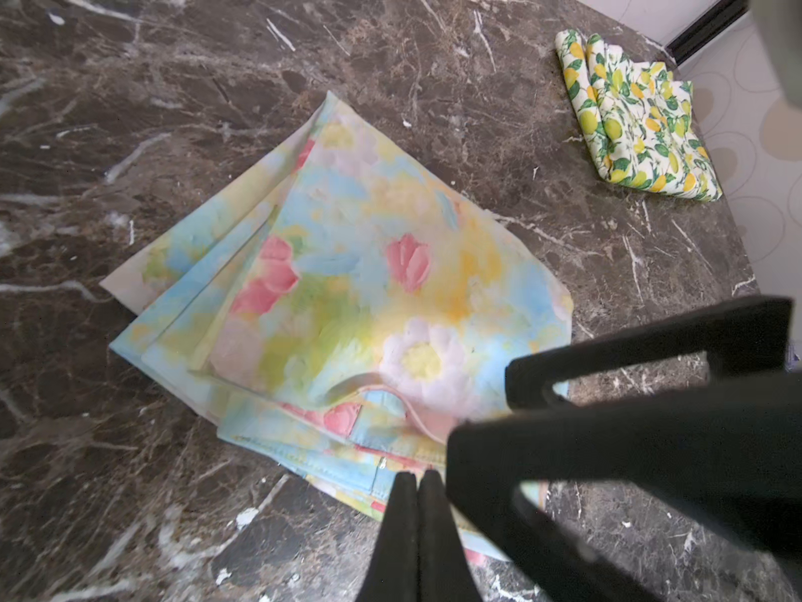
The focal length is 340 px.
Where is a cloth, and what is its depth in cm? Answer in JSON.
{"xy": [340, 302], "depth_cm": 16.6}
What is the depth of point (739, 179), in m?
0.554
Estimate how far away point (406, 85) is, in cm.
28.2
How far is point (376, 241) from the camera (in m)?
0.187
